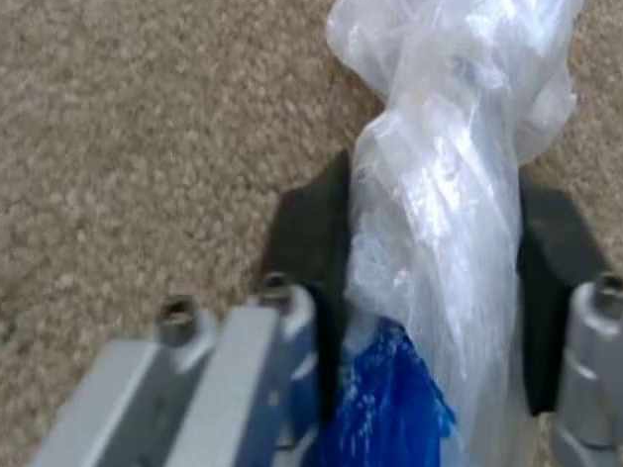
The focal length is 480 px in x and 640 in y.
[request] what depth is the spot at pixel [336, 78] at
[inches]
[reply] Looks like 5.6 in.
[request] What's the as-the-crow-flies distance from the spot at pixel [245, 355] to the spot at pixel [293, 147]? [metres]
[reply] The distance is about 0.072 m.
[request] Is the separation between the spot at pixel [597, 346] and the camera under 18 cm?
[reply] yes
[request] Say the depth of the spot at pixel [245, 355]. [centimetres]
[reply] Close to 7.1 cm.
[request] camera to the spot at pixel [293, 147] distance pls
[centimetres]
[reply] Estimated at 13.7 cm.
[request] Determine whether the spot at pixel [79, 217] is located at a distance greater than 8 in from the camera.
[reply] no
